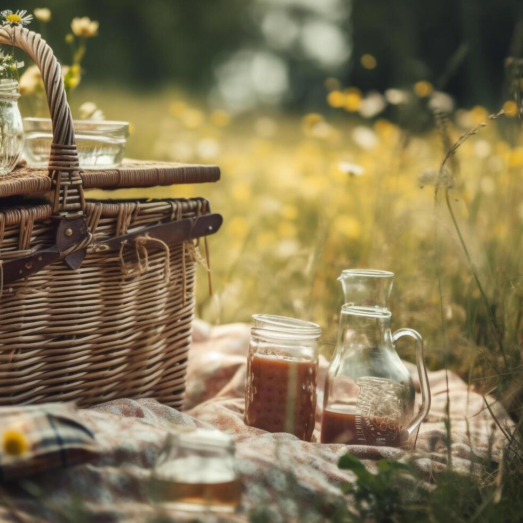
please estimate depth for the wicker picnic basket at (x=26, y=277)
108.4 cm
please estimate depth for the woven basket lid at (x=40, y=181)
108.9 cm
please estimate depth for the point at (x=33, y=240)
110.0 cm
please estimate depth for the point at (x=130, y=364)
121.9 cm
